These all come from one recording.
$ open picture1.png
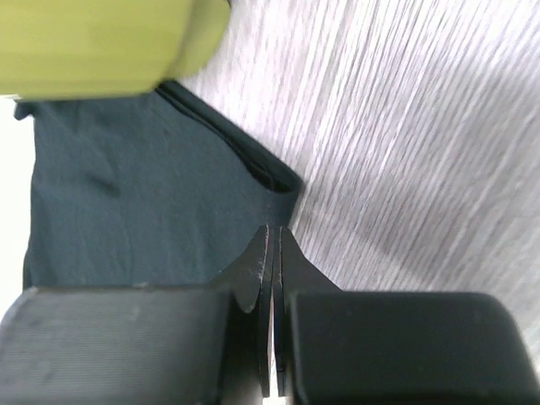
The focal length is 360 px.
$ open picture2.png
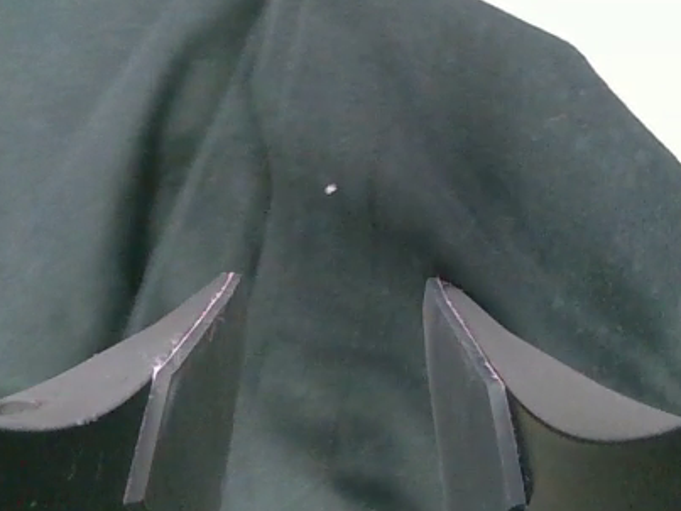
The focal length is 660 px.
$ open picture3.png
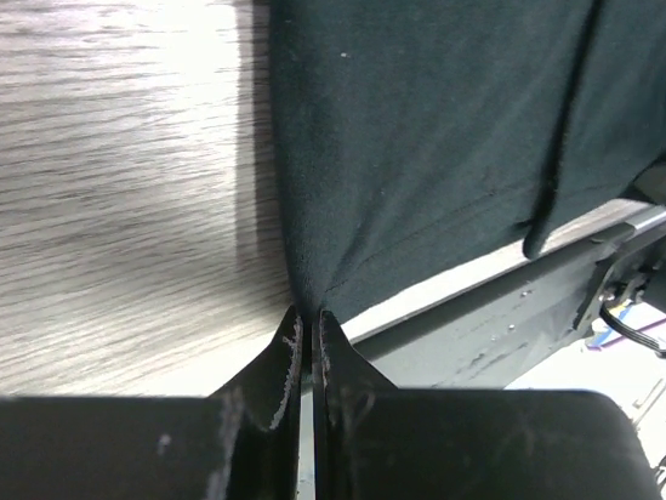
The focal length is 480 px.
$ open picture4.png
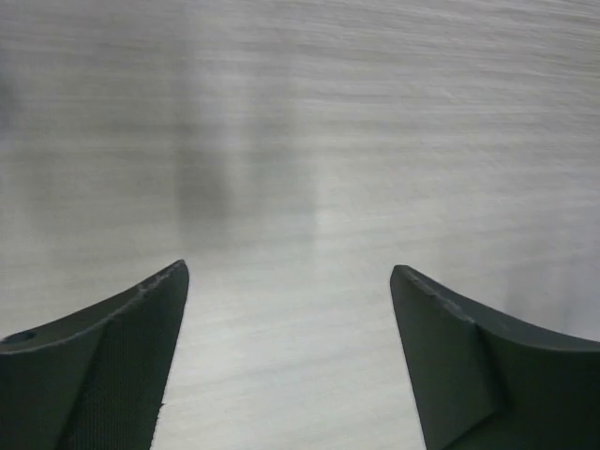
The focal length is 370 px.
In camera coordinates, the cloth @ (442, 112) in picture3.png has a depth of fifteen centimetres.
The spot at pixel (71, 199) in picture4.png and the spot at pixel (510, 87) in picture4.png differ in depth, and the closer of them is the spot at pixel (71, 199) in picture4.png.
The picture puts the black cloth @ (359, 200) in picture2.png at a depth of fifteen centimetres.
